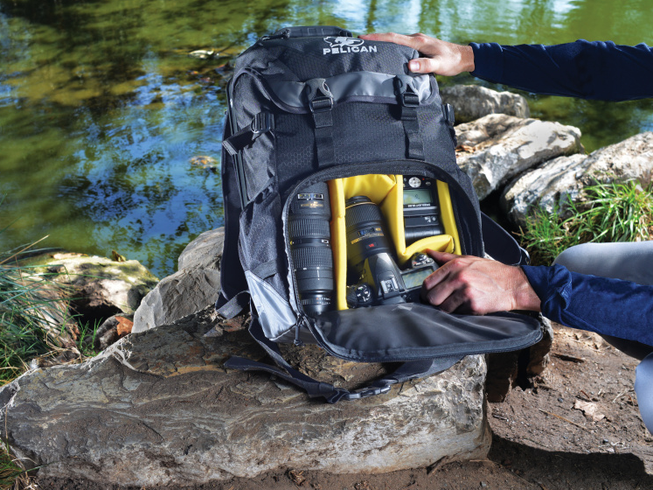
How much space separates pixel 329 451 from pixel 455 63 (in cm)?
128

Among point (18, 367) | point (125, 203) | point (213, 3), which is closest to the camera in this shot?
point (18, 367)

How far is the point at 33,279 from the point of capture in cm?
269

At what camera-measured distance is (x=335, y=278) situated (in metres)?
1.87

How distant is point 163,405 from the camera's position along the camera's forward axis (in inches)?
67.0

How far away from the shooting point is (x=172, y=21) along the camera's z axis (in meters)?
6.38

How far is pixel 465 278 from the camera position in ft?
5.20

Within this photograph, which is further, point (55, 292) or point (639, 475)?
point (55, 292)

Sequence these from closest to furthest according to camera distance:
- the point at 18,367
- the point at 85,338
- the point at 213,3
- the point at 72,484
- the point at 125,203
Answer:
the point at 72,484, the point at 18,367, the point at 85,338, the point at 125,203, the point at 213,3

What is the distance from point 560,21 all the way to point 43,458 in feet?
22.7

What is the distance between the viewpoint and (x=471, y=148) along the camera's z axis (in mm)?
3853

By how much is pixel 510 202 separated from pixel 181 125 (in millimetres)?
2596

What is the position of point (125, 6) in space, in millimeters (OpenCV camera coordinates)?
(-2336, -2767, 6751)

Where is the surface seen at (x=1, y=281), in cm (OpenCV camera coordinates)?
(-139, 16, 249)

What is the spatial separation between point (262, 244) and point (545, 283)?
0.79m

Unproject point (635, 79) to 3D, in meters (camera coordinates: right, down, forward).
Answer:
(0.99, -0.53, 1.93)

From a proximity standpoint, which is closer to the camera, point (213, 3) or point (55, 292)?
point (55, 292)

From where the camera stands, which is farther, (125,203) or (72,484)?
(125,203)

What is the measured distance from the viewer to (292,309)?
173 cm

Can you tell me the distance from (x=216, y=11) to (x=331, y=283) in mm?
5707

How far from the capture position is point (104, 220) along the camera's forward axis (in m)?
3.72

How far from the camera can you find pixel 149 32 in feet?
20.0

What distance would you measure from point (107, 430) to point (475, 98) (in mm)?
3845
